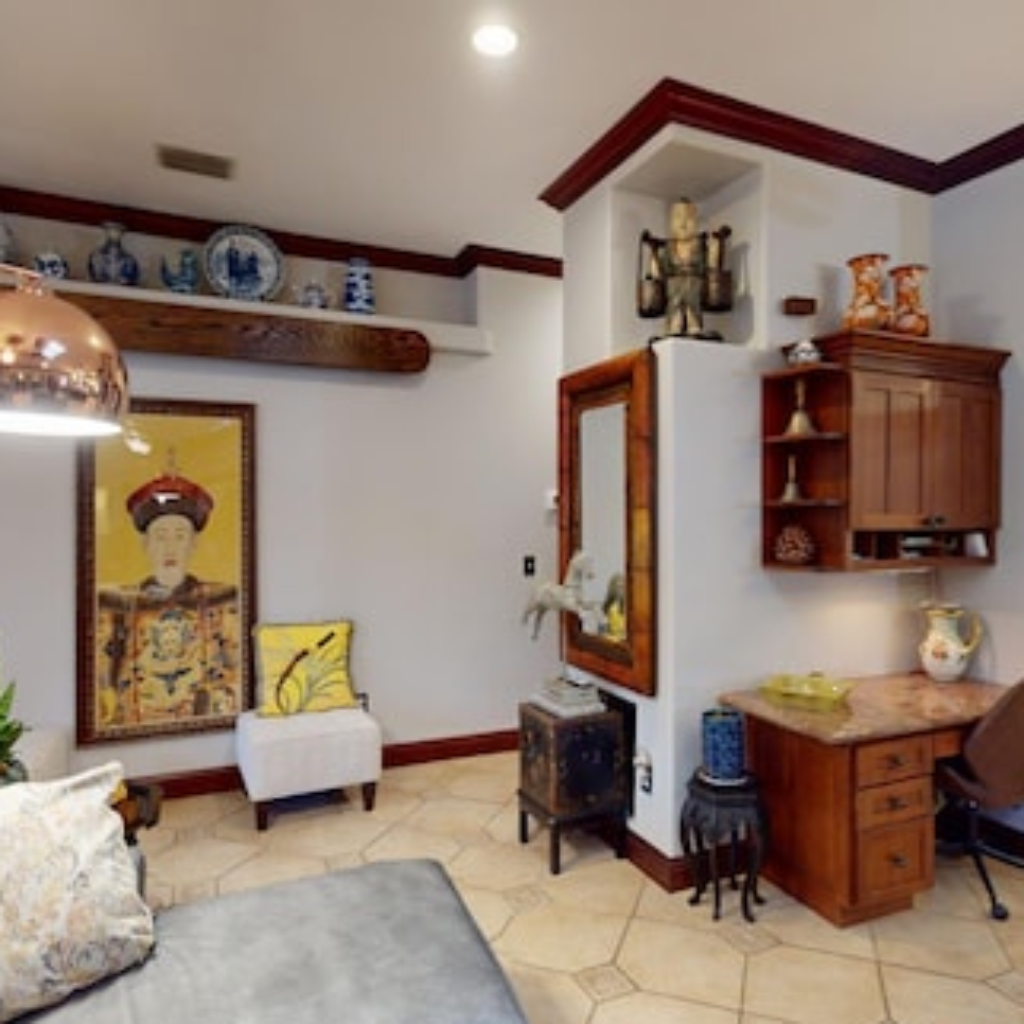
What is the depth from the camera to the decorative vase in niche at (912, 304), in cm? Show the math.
Edge pixels: (910, 263), (910, 335)
Actual span across the view ~ 28.1 cm
Span in the image = 335 - 263 = 72 px
Focal length ~ 770 px
Depth = focal length * actual span / span in the image = 770 * 28.1 / 72 = 300.5 cm
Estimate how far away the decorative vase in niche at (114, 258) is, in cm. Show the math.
Edge pixels: (115, 224), (115, 285)
Actual span across the view ~ 29.7 cm
Span in the image = 285 - 224 = 61 px
Depth = focal length * actual span / span in the image = 770 * 29.7 / 61 = 374.9 cm
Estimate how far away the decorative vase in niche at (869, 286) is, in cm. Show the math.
Edge pixels: (866, 253), (866, 329)
Actual span across the view ~ 29.4 cm
Span in the image = 329 - 253 = 76 px
Depth = focal length * actual span / span in the image = 770 * 29.4 / 76 = 297.9 cm
